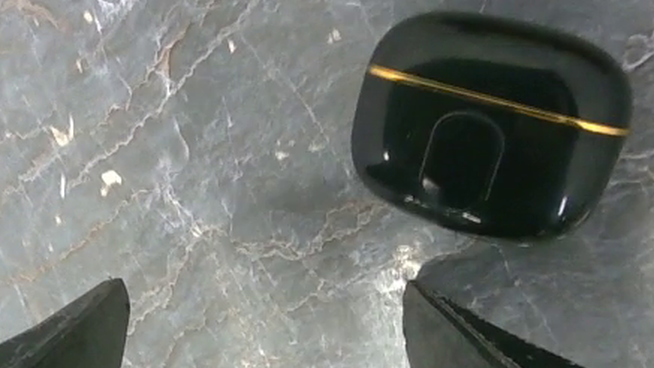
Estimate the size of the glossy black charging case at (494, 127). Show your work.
Physical size ≈ 5.1 cm
Endpoints: (362, 94), (617, 158)
Size in the image = √((617 − 362)² + (158 − 94)²) = 263 px
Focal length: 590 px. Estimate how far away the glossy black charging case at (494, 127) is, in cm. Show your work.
Depth = focal length × physical size ÷ size in the image = 590 × 5.1 ÷ 263 = 11.4 cm
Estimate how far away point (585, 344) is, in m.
0.14
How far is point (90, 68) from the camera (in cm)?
18.6
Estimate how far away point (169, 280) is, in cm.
19.1
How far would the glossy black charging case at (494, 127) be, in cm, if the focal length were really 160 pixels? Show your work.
Depth = focal length × physical size ÷ size in the image = 160 × 5.1 ÷ 263 = 3.1 cm
